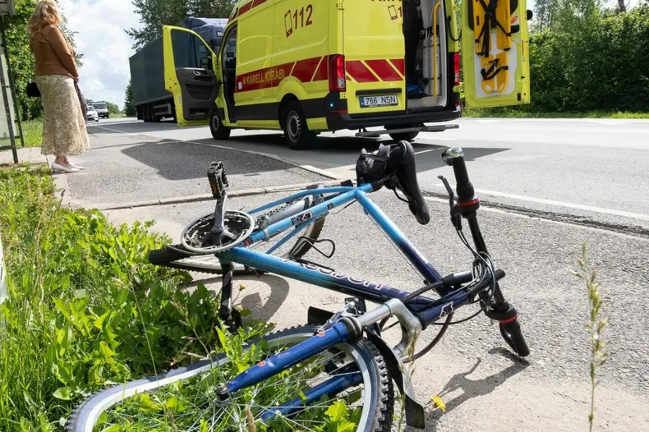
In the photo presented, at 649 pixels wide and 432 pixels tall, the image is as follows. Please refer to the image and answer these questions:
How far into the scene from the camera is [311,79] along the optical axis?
30.2 feet

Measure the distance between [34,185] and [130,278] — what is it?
3457 mm

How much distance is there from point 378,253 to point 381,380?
2.39m

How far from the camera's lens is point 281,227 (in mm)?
2540

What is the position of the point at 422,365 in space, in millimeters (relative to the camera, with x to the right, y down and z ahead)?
(409, 637, 2577)

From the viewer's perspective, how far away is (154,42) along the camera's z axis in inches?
1006

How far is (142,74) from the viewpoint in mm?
28337

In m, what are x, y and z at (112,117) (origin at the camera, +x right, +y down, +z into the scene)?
(-23.96, -11.17, 64.56)

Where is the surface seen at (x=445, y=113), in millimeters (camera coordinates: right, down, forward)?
(1915, -1653, 9781)

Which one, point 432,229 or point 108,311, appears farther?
point 432,229

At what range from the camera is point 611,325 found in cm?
292

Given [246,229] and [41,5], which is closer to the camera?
[246,229]

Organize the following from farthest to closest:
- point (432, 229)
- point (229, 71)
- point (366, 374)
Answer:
point (229, 71) > point (432, 229) > point (366, 374)

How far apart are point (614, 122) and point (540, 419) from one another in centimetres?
1378

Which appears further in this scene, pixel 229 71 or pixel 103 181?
pixel 229 71

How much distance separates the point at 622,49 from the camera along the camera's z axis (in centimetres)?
2142

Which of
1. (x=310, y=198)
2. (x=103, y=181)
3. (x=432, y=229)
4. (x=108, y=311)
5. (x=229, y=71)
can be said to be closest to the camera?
(x=108, y=311)

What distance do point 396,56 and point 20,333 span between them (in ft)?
25.6

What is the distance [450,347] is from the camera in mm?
2735

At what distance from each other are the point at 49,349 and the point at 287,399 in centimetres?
86

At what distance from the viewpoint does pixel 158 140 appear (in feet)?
45.0

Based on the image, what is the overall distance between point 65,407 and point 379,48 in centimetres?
784

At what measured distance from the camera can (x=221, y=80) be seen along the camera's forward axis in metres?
12.8
